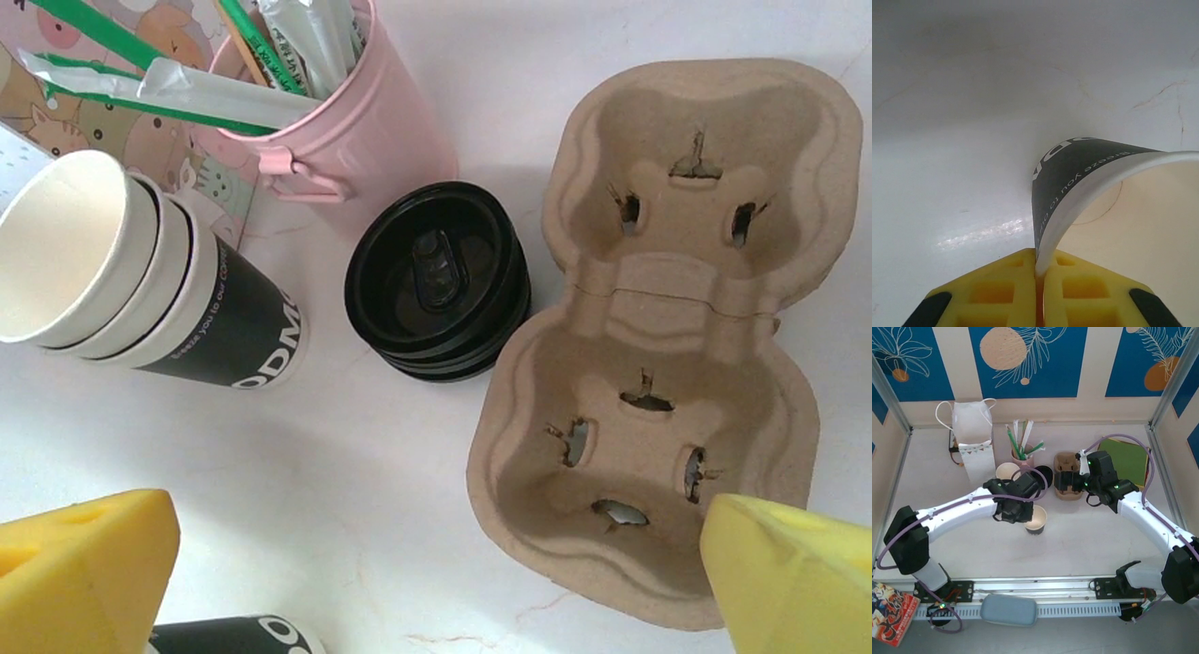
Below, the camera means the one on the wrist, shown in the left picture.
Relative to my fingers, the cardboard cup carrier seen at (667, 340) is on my right.
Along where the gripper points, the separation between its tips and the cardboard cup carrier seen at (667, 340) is 0.100 metres.
